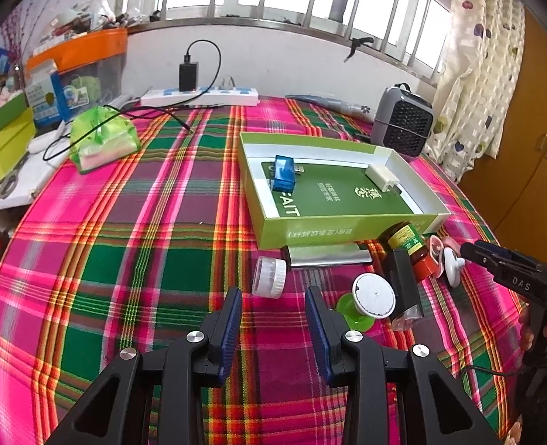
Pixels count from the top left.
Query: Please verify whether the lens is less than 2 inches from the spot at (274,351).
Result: no
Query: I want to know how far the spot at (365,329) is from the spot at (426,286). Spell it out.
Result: four inches
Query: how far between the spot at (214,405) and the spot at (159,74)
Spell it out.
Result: twenty-nine inches
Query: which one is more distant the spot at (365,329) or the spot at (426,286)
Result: the spot at (426,286)
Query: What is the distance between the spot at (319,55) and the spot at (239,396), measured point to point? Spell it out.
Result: thirty-one inches
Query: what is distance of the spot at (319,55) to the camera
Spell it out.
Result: twenty-two inches
